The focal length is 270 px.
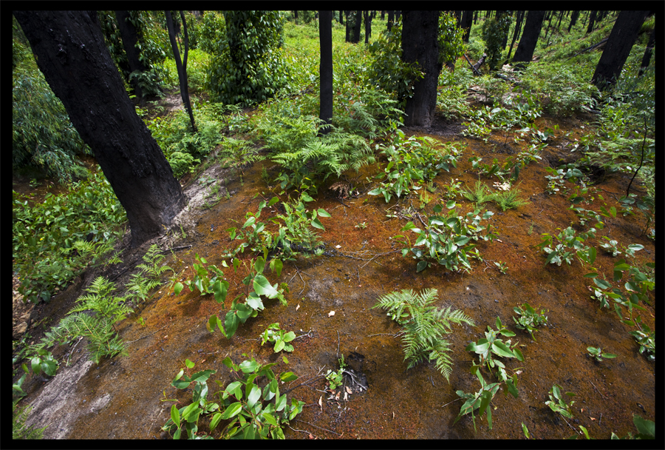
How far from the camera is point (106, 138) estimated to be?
9.47 feet

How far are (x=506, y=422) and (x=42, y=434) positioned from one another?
9.11 ft

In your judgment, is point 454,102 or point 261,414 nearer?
point 261,414

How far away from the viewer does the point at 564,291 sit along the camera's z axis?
2.26m

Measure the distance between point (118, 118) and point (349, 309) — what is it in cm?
313

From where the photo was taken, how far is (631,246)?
7.34ft

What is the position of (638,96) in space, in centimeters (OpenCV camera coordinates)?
(317, -133, 281)

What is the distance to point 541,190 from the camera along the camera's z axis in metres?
3.49

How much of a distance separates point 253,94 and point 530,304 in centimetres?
746

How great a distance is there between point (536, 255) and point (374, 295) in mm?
1648

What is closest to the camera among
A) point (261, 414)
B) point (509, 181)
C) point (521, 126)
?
point (261, 414)

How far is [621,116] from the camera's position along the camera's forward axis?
417cm

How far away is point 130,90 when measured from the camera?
898 centimetres

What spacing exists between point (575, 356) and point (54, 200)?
24.4 feet

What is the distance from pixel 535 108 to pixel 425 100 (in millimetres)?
1966

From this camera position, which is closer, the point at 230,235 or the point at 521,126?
the point at 230,235

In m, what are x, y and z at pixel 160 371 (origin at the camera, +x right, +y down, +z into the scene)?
(-1.22, 1.03, 1.92)

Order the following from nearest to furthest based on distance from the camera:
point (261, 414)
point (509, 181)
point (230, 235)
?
point (261, 414)
point (230, 235)
point (509, 181)

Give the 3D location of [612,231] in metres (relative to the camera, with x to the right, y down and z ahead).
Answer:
(2.86, 0.06, 2.77)

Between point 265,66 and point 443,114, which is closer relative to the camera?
point 443,114

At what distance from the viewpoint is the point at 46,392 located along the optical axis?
6.63 feet

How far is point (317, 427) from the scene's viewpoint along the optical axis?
1.55 meters

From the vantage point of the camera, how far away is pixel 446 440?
1427 millimetres
